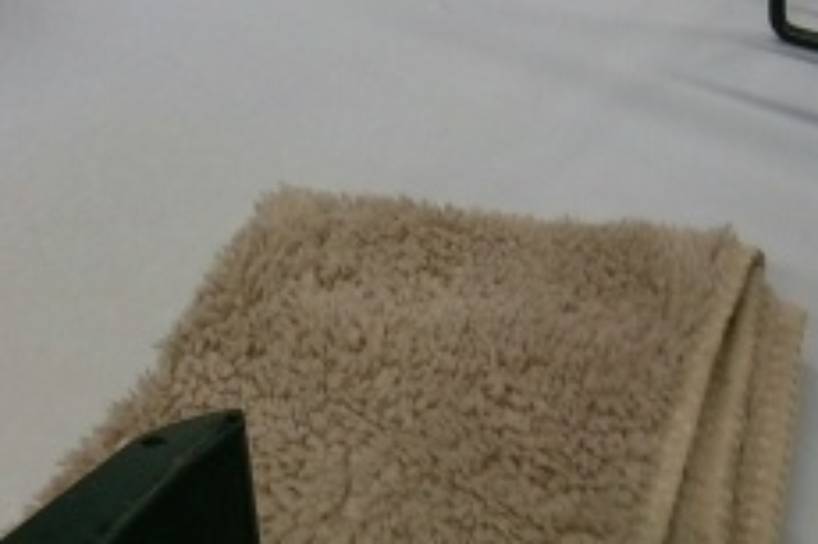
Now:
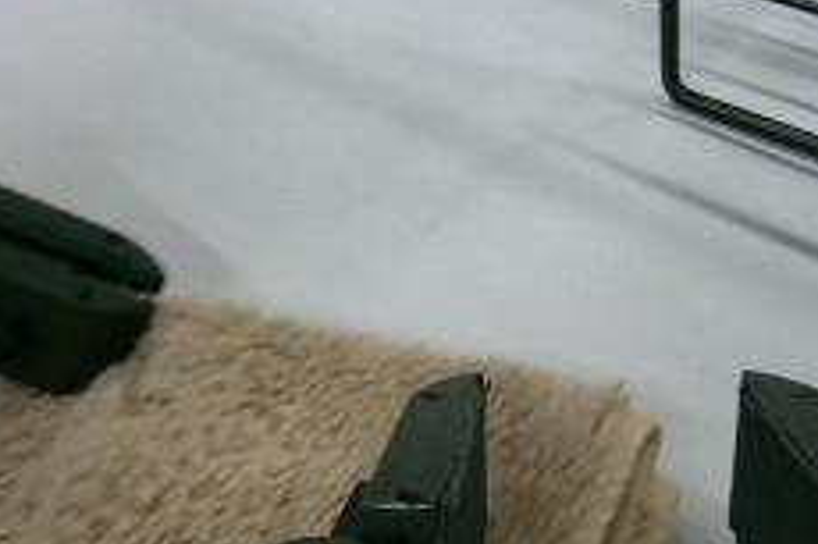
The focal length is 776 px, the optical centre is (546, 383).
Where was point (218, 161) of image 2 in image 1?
[381, 114]
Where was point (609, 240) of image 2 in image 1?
[738, 153]
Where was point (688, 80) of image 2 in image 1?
[793, 19]
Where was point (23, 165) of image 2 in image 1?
[210, 129]
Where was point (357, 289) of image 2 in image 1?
[521, 207]
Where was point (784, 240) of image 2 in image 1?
out of view
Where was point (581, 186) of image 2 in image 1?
[707, 113]
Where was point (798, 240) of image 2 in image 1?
out of view
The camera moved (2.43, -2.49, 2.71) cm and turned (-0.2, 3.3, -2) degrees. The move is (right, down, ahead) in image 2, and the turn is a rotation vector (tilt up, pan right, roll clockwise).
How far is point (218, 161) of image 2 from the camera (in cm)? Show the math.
Same point in image 1: (381, 114)
Lens distortion: small
Without the rotation = (381, 114) rotated by (0.2, -3.3, 2) degrees = (343, 101)
Disparity in x = 343 - 218 = 125 px
Pixels from centre = 343 - 546 = -203 px
Depth = (focal length × move right - pixels from centre × move ahead) / disparity = (776 × 2.43 - (-203) × 2.71) / 125 = (1885.68 - (-550.13)) / 125 = 2435.81 / 125 = 19.5 cm
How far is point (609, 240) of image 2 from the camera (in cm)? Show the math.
Same point in image 1: (738, 153)
Lens distortion: small
Without the rotation = (738, 153) rotated by (0.2, -3.3, 2) degrees = (699, 159)
Disparity in x = 699 - 609 = 90 px
Pixels from centre = 699 - 546 = 153 px
Depth = (focal length × move right - pixels from centre × move ahead) / disparity = (776 × 2.43 - 153 × 2.71) / 90 = (1885.68 - 414.63) / 90 = 1471.05 / 90 = 16.3 cm
